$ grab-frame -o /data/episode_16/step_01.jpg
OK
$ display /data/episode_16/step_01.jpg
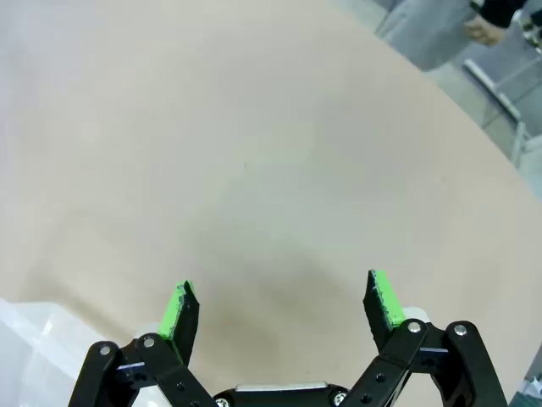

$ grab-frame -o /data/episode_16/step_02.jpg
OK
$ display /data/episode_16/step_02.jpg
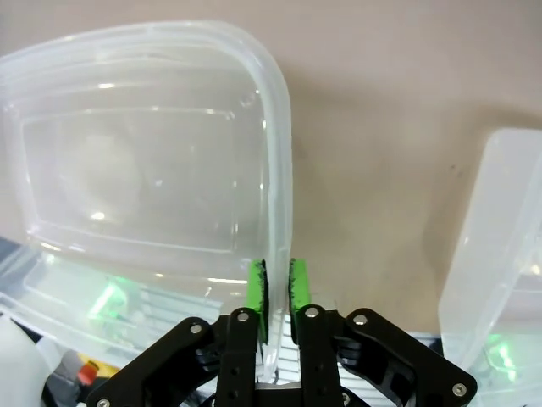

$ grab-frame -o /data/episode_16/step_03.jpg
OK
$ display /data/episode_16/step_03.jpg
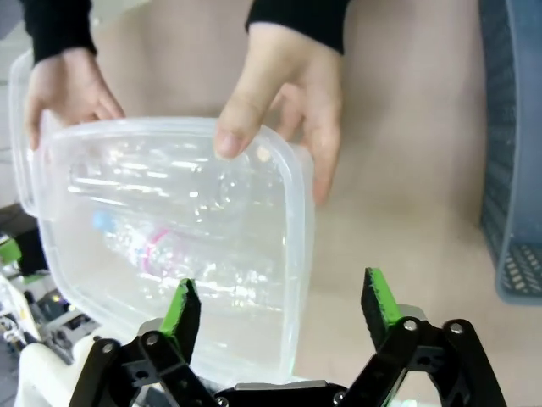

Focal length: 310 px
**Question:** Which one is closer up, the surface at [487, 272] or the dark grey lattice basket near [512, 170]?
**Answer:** the dark grey lattice basket near [512, 170]

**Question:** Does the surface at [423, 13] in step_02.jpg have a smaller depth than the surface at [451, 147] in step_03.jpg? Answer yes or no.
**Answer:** yes

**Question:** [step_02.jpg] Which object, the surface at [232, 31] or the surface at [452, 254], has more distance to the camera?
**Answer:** the surface at [452, 254]

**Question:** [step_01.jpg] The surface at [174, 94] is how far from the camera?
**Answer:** roughly 24.8 cm

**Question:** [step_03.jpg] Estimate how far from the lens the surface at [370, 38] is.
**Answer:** roughly 28.4 cm

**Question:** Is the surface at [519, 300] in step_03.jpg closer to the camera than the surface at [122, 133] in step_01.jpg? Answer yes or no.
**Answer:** yes

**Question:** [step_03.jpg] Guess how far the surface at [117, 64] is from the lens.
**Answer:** roughly 43.4 cm

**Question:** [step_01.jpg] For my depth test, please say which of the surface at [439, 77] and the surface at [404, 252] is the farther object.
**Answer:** the surface at [439, 77]

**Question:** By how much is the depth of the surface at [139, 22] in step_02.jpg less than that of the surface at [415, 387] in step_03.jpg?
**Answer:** 18.5 cm

